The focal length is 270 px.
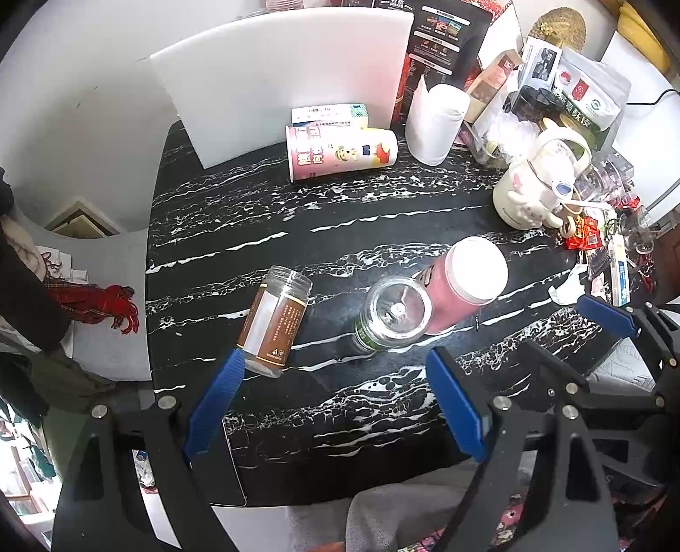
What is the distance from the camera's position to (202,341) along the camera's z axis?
318 mm

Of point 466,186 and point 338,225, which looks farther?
point 466,186

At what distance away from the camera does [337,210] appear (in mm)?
381

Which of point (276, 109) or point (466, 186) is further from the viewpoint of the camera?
point (466, 186)

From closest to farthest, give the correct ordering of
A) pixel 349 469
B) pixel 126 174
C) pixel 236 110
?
pixel 349 469
pixel 236 110
pixel 126 174

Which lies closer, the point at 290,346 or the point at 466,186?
the point at 290,346

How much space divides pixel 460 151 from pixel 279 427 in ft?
1.784

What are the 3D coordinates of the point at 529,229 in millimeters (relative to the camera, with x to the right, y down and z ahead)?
(339, -81, 380)

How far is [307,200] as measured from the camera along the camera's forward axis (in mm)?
387

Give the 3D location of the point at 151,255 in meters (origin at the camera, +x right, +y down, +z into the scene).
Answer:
(-0.313, -0.033, 0.357)

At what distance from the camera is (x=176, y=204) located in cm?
38.7

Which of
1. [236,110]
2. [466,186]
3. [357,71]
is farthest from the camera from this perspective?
[466,186]

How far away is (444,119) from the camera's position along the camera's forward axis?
317 mm

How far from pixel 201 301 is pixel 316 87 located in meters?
0.359

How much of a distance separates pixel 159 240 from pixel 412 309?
0.402 m

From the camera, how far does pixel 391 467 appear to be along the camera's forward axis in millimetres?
269

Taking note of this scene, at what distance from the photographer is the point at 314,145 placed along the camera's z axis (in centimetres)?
33.1

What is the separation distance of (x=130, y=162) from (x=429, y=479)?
3.113 feet

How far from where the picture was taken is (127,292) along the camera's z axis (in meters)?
0.618

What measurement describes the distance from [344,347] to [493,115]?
43.7cm

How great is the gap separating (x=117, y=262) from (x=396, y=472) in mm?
941

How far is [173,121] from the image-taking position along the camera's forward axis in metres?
0.471

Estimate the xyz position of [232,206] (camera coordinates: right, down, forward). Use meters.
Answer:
(-0.169, -0.110, 0.384)
